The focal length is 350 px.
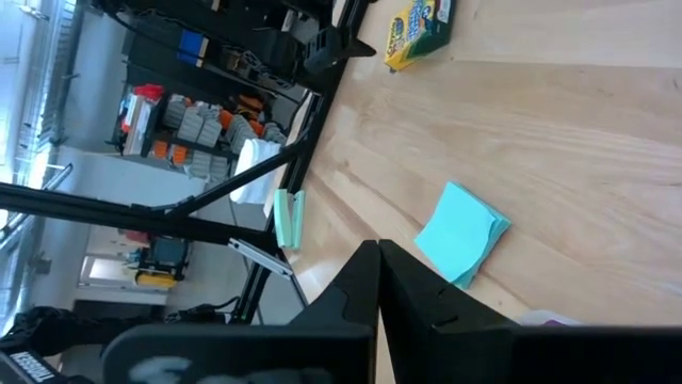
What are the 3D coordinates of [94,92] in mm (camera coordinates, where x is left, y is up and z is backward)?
(3139, 1295, -4310)

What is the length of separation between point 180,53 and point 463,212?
4264 millimetres

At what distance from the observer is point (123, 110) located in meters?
2.458

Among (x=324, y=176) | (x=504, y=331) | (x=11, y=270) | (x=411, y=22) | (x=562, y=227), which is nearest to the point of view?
(x=504, y=331)

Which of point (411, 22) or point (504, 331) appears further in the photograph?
point (411, 22)

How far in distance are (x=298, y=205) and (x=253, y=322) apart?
324 mm

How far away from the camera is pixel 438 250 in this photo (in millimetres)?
342

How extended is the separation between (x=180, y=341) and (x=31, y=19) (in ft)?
17.100

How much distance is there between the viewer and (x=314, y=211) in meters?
0.644

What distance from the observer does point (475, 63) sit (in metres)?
0.374

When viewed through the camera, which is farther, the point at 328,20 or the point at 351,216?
the point at 351,216

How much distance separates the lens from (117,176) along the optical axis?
486.2 centimetres

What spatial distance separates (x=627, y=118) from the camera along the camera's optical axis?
23.8 cm

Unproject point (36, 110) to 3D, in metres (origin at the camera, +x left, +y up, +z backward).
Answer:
(3.554, 0.981, -3.962)

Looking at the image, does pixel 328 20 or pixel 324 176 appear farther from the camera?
pixel 324 176

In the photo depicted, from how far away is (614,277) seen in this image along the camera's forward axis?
0.224 metres

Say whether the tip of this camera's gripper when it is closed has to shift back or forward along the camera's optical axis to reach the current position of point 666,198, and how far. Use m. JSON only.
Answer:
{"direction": "forward", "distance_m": 0.101}

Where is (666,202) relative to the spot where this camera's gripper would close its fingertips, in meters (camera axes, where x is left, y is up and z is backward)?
(-0.189, 0.014, -0.101)

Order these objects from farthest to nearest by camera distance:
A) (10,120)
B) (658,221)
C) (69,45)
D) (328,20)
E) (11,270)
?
(11,270)
(69,45)
(10,120)
(328,20)
(658,221)

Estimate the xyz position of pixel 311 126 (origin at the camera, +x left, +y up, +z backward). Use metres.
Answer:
(0.062, 0.137, -0.691)

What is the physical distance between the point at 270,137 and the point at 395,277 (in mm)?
3199

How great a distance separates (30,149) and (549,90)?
5.425 meters

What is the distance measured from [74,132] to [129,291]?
250.7 centimetres

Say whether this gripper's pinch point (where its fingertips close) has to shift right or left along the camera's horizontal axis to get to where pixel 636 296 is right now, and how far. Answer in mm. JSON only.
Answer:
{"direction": "right", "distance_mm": 172}

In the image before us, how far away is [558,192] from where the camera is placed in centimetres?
26.7

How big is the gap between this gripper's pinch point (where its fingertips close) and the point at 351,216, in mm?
420

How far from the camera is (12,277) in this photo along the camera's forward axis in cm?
444.8
